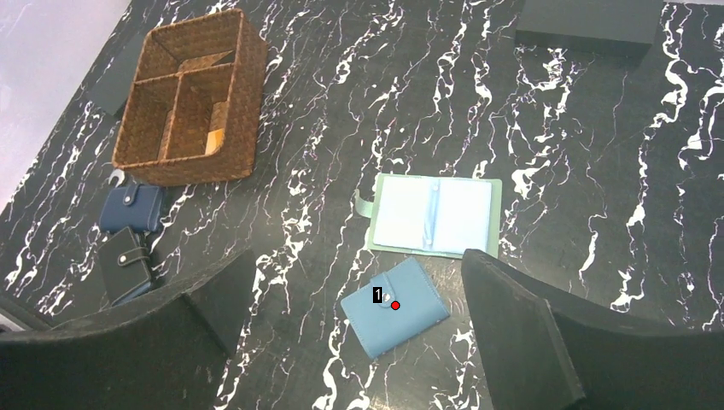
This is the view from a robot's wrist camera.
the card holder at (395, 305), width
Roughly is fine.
~4 inches
